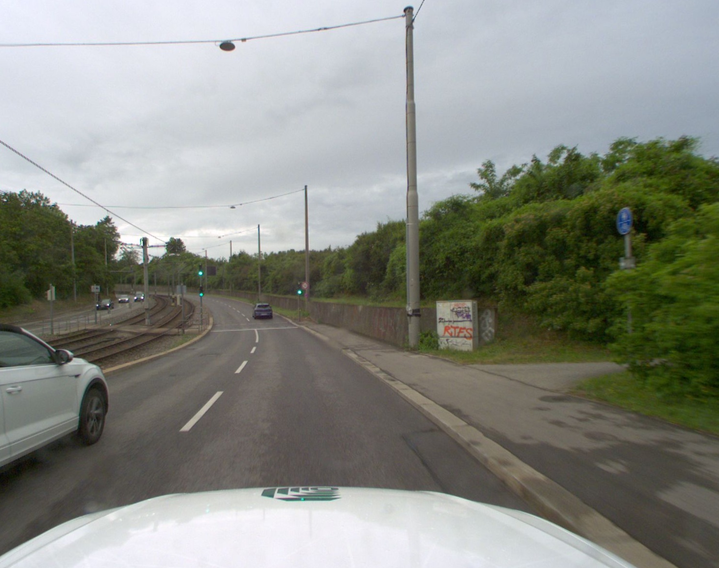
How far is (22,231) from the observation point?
46.4 meters

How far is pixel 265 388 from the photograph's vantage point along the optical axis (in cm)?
901

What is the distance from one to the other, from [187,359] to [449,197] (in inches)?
435

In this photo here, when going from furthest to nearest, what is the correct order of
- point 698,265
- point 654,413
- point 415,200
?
1. point 415,200
2. point 698,265
3. point 654,413

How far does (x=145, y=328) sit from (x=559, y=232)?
27.8 metres

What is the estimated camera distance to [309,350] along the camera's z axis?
17.0m

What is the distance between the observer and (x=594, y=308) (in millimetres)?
13147

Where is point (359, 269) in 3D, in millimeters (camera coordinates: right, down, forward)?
(-167, -792, 27447)

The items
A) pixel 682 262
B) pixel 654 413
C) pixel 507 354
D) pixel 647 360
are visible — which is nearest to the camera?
pixel 654 413

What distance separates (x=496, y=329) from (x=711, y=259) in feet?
28.6

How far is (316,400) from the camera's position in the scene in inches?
303

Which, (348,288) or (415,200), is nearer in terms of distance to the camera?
(415,200)

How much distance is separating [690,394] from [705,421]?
1434 mm

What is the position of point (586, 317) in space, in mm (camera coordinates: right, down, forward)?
(5754, 890, 13189)

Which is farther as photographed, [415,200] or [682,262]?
[415,200]

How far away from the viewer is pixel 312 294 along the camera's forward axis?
4807cm

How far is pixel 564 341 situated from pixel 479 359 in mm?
3053

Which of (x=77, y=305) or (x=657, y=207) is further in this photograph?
(x=77, y=305)

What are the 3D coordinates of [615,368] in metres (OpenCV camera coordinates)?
(4.25, 1.43, 8.63)

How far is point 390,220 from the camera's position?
27861mm

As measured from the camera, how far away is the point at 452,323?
14941 millimetres

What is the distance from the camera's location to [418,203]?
52.5 feet

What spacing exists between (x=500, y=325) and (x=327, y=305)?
20.7 metres
